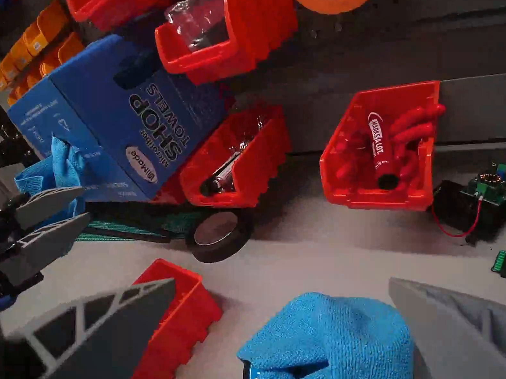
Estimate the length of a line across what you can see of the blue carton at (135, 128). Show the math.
Actual span ~ 17.9 cm
Edge pixels: (67, 62), (177, 169)
Apparent span = sqrt((177 - 67)**2 + (169 - 62)**2) = 153 px
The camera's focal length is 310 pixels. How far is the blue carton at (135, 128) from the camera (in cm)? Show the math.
Distance from the camera = focal length * actual span / apparent span = 310 * 17.9 / 153 = 36.3 cm
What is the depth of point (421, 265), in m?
0.35
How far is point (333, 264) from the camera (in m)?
0.40
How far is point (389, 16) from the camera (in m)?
0.35
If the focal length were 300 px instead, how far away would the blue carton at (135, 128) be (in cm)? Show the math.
Distance from the camera = focal length * actual span / apparent span = 300 * 17.9 / 153 = 35.1 cm
